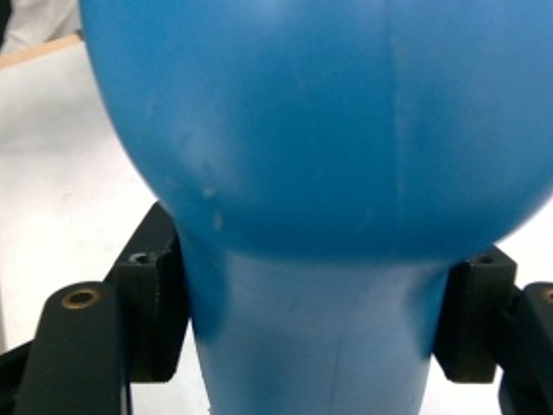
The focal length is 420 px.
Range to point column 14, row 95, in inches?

18.3 inches.

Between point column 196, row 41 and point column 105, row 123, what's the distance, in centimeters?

41.7 centimeters.

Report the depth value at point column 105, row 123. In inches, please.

16.5 inches.

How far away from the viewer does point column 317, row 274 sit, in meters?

0.055 meters.

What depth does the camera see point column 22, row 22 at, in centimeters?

151.4 centimeters.

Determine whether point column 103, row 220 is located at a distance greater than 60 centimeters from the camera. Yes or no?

No.

